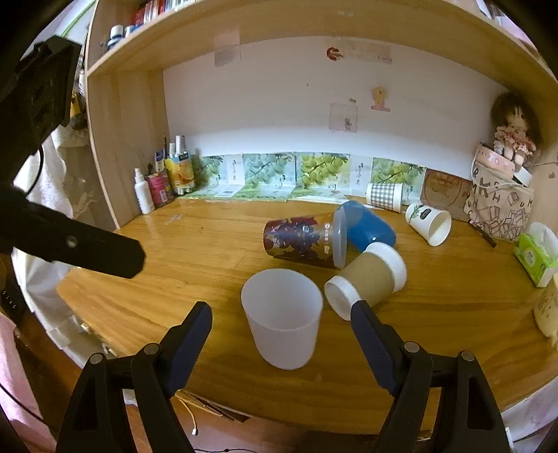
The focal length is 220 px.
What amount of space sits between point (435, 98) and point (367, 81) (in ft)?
0.61

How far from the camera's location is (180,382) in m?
0.07

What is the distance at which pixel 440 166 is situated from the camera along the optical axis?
0.44 m

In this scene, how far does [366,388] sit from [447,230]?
1.127ft

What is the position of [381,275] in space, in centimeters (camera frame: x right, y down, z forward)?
(10.8, 3.2, 21.6)

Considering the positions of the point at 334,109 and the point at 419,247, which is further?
the point at 334,109

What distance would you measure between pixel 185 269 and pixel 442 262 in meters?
0.44

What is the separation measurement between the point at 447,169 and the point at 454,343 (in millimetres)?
483

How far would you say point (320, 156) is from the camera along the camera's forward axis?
53.1 cm

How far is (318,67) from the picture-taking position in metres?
0.39

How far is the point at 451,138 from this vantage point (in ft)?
1.26

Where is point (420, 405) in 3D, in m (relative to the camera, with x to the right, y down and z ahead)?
(0.043, 0.049, 0.042)

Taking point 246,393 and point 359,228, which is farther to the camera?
point 359,228

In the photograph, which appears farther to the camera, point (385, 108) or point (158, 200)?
point (158, 200)

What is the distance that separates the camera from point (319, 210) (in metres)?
0.47

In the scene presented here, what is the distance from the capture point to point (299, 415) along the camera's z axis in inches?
5.93

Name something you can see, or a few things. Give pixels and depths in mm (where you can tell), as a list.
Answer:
- wooden table (209, 258): 347 mm
- tissue pack (534, 256)
- translucent white cup (283, 322): 144 mm

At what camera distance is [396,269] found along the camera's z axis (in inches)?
8.56
